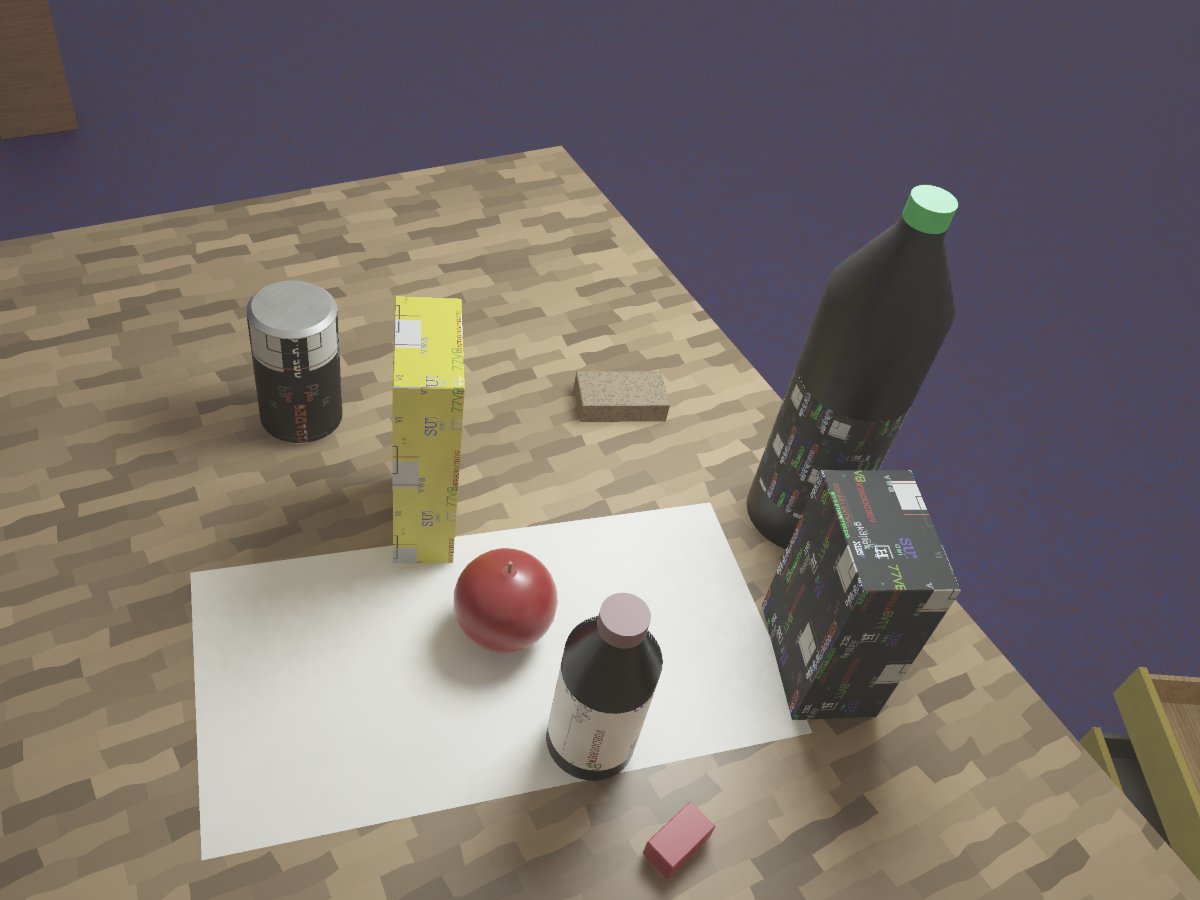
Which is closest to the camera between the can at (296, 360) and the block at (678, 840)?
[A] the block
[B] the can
A
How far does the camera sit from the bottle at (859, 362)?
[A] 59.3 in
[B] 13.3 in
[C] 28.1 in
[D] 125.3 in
C
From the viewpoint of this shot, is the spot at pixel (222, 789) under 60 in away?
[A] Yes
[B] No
A
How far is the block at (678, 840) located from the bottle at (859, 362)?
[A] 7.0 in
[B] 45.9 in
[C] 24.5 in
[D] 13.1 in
D
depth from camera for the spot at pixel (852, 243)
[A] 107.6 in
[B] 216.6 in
A
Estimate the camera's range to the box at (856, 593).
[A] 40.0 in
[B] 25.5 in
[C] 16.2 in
B
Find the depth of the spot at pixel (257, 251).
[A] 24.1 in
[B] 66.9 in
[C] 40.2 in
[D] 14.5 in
C
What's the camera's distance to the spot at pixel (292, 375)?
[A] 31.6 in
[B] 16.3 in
A
